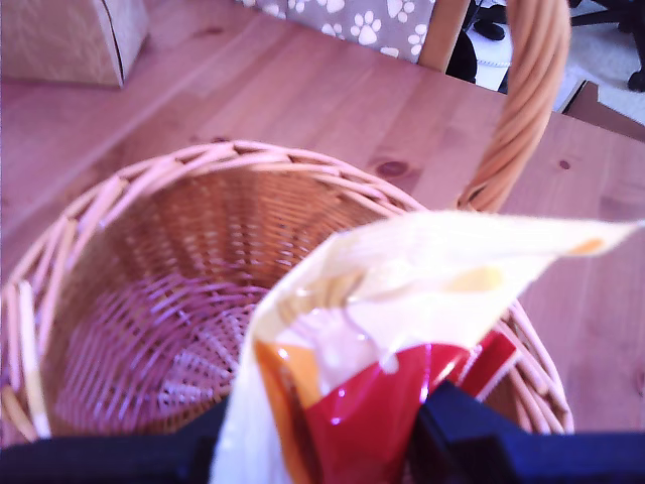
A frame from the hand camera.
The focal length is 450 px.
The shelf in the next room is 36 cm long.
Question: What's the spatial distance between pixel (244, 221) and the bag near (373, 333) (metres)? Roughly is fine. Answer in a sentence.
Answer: It's about 0.16 meters.

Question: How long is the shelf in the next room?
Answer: 36 cm

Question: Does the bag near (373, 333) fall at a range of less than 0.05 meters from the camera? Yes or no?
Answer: No.

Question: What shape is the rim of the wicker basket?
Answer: The basket's rim is rounded.

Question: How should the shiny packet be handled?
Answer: Grip it gently to avoid crushing it

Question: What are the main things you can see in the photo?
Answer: Wicker basket, shiny packet, wooden surface, paw-print fabric

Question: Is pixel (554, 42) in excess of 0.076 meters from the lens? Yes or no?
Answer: Yes.

